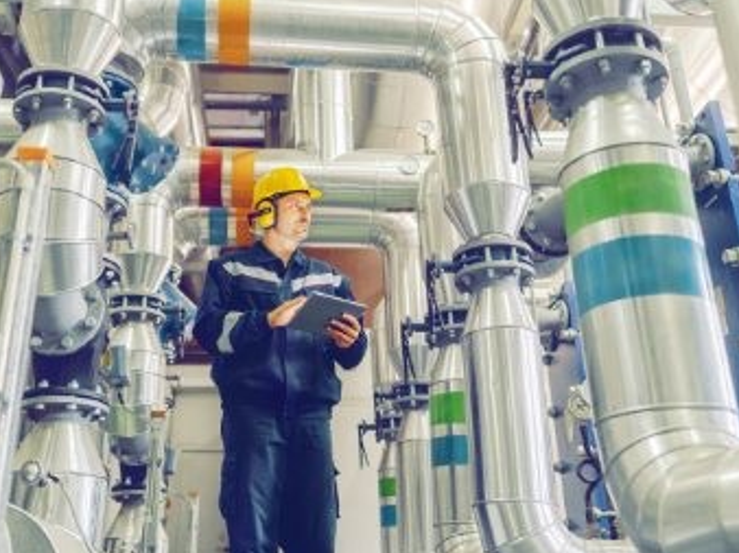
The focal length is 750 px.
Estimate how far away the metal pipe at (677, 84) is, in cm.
241.9
